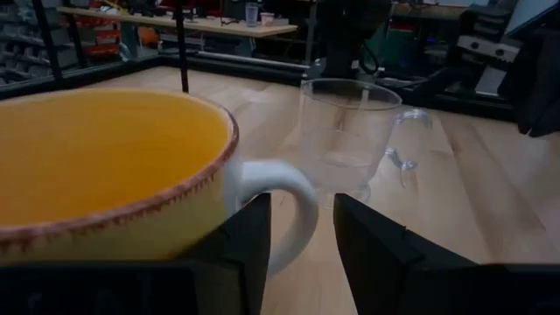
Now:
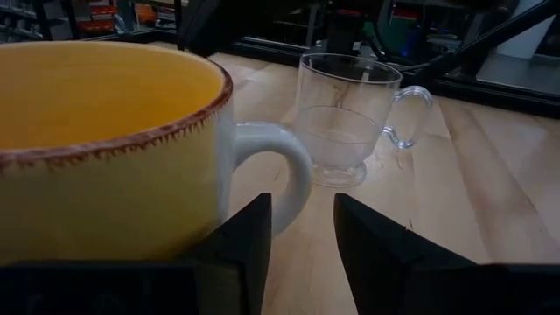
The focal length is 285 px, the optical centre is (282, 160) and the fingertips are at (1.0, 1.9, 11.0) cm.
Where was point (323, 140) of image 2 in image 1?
[326, 164]
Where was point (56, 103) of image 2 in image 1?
[69, 145]
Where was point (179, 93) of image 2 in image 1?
[188, 132]
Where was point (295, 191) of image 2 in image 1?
[303, 227]
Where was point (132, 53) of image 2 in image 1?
[141, 95]
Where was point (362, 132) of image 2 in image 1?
[365, 155]
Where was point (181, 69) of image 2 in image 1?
[189, 112]
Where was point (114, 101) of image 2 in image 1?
[124, 141]
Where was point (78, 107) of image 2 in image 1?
[89, 147]
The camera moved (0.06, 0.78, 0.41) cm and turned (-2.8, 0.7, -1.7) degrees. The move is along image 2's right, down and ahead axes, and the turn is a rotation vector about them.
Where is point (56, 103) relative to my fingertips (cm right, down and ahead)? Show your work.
Same point in image 1: (69, 145)
Lens distortion: small
Corrected for the turn = (69, 145) rotated by (2.8, -0.7, 1.7) degrees = (63, 124)
Parallax in y = 124 − 103 = 21 px
Pixels from centre = 124 − 160 = -36 px
Depth = (focal length × move down − pixels from centre × move ahead) / parallax = (285 × 0.78 − (-36) × 0.41) / 21 = (222.3 − (-14.76)) / 21 = 237.06 / 21 = 11.3 cm
Right of the camera = (x − centre x) × depth / focal length = (56 − 282) × 11.3 / 285 = -9.0 cm
Down from the camera = (y − centre y) × depth / focal length = (103 − 160) × 11.3 / 285 = -2.3 cm
Offset = (right, down, depth) − fingertips = (-9.0, -2.3, 11.3) − (1.0, 1.9, 11.0) = (-10.0, -4.2, 0.3) cm
Between the fingers? no
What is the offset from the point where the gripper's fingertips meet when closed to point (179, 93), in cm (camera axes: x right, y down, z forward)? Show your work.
Same point in image 1: (188, 132)
Lens distortion: small
Corrected for the turn = (188, 132) rotated by (2.8, -0.7, 1.7) degrees = (185, 115)
Parallax in y = 115 − 93 = 22 px
Pixels from centre = 115 − 160 = -45 px
Depth = (focal length × move down − pixels from centre × move ahead) / parallax = (285 × 0.78 − (-45) × 0.41) / 22 = (222.3 − (-18.45)) / 22 = 240.75 / 22 = 10.9 cm
Right of the camera = (x − centre x) × depth / focal length = (179 − 282) × 10.9 / 285 = -3.9 cm
Down from the camera = (y − centre y) × depth / focal length = (93 − 160) × 10.9 / 285 = -2.6 cm
Offset = (right, down, depth) − fingertips = (-3.9, -2.6, 10.9) − (1.0, 1.9, 11.0) = (-4.9, -4.5, -0.1) cm
Between the fingers? no
